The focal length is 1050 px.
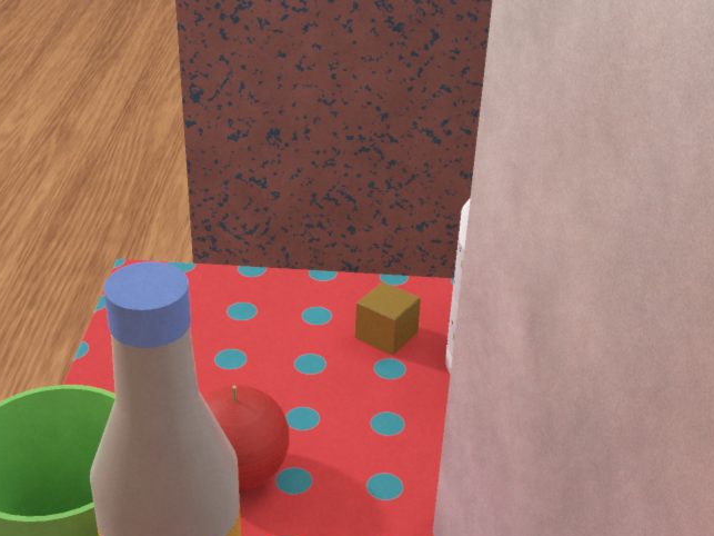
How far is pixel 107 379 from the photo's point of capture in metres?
0.685

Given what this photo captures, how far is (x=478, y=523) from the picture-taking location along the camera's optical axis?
49.6 centimetres

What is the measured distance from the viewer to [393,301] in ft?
2.337

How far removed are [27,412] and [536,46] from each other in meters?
0.323

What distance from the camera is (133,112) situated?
2393mm

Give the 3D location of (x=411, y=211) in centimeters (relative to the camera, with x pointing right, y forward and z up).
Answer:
(5.8, 112.9, 6.0)

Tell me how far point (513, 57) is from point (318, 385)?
1.121ft

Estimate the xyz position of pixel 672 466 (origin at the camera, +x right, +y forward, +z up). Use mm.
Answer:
(89, 295, -56)

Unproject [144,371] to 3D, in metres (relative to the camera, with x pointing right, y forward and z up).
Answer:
(-0.077, 0.384, -0.038)

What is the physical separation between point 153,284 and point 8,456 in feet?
0.687

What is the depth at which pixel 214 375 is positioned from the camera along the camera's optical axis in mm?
692

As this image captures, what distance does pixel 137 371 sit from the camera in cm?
38.4

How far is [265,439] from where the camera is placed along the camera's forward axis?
0.582 meters

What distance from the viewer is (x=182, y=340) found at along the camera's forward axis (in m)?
0.386

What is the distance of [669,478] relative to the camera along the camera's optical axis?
298 millimetres
